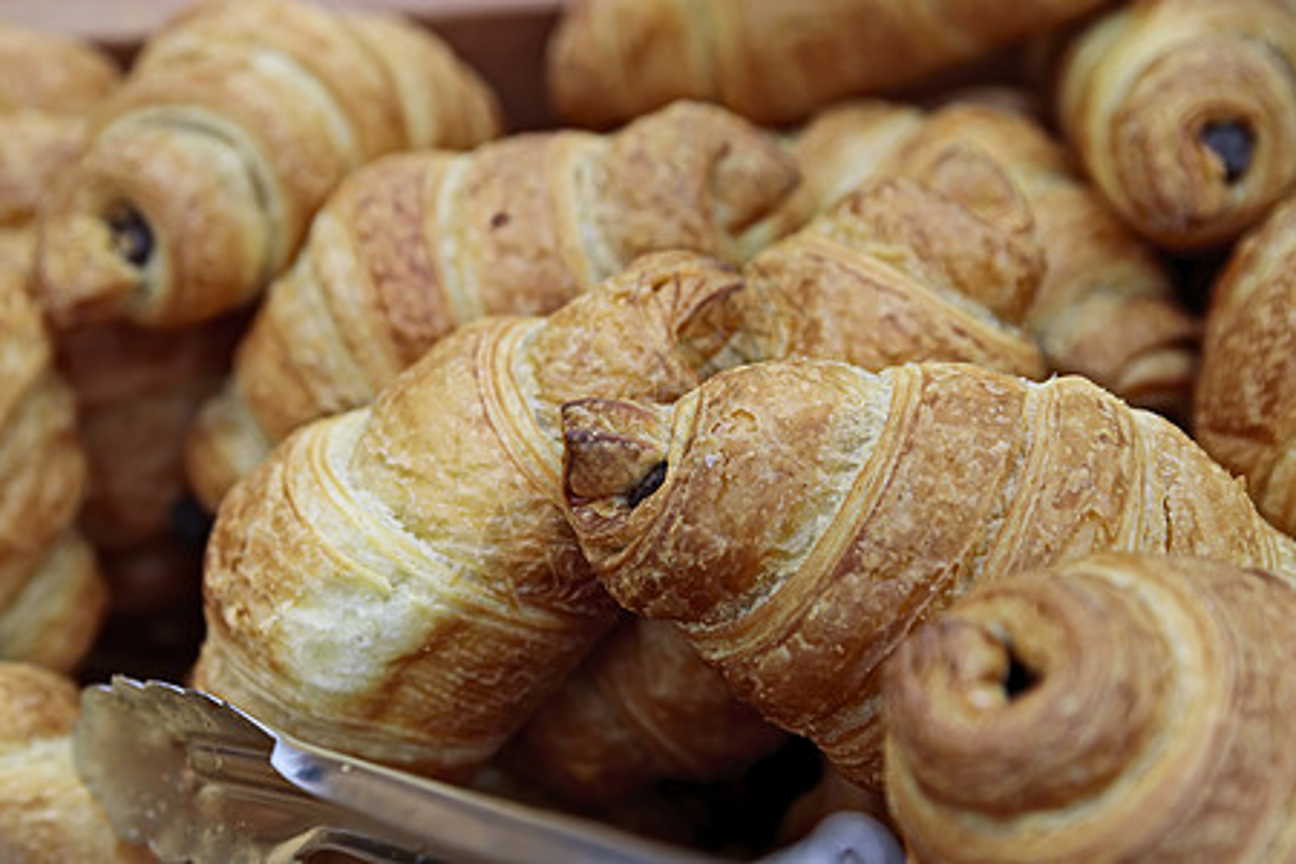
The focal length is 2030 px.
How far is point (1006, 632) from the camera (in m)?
0.273
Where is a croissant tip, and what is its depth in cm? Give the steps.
Position in the image: (612, 453)
Opposite edges: (574, 401), (646, 496)
Size in the image = √((646 - 574)² + (496 - 401)²) = 119 px
Physical size ≈ 1.8 cm
Depth = focal length · physical size / size in the image = 2030 · 1.8 / 119 = 30.7 cm
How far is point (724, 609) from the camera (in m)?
0.308
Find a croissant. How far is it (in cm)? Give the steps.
Position in the image: (476, 260)
Opposite edges: (194, 433), (753, 128)
Size in the image = √((753 - 194)² + (433 - 128)²) = 637 px
Physical size ≈ 12.1 cm
Depth = focal length · physical size / size in the image = 2030 · 12.1 / 637 = 38.6 cm
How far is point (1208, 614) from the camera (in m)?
0.274
